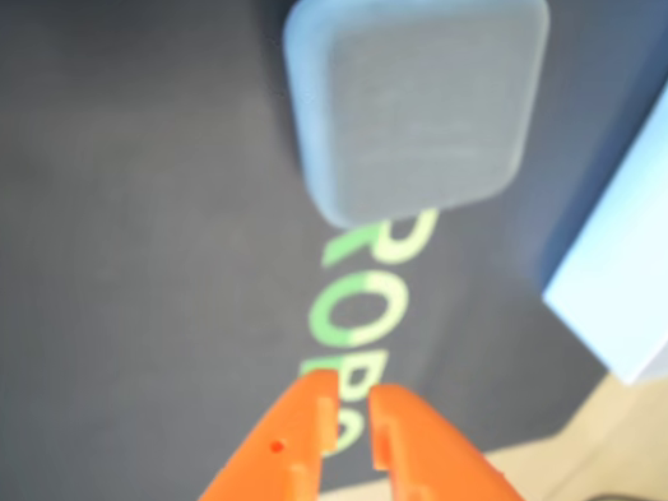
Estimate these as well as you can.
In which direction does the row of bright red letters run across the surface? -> The letters are not red; they are green and pale yellow-green.
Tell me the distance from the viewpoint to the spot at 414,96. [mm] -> 105 millimetres
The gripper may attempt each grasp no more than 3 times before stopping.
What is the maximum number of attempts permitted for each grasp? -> 3 attempts
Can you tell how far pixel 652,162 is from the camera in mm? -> 171 millimetres
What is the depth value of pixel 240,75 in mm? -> 111 millimetres
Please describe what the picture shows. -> A blurry view shows two orange gripper fingers over a dark surface with green lettering, a grey rounded rectangular object near the top, and a pale blue-white block at the right.
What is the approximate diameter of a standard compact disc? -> About 12 centimetres
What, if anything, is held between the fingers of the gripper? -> No object is visible between the gripper's fingers.
